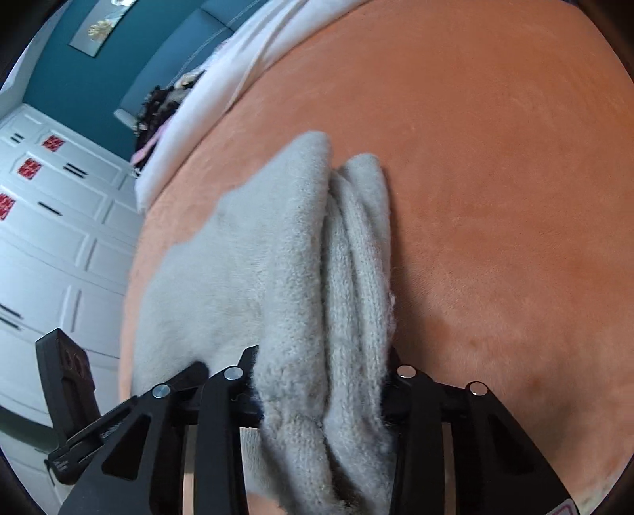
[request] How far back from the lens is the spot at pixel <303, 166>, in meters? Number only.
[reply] 0.14
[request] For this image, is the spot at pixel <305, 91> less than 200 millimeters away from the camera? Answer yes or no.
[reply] No
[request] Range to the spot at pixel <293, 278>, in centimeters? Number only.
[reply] 10
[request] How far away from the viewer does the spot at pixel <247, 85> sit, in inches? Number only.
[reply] 27
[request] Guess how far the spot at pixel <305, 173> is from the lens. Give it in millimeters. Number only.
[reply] 139
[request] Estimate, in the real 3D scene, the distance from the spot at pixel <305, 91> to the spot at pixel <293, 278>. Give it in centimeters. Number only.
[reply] 41
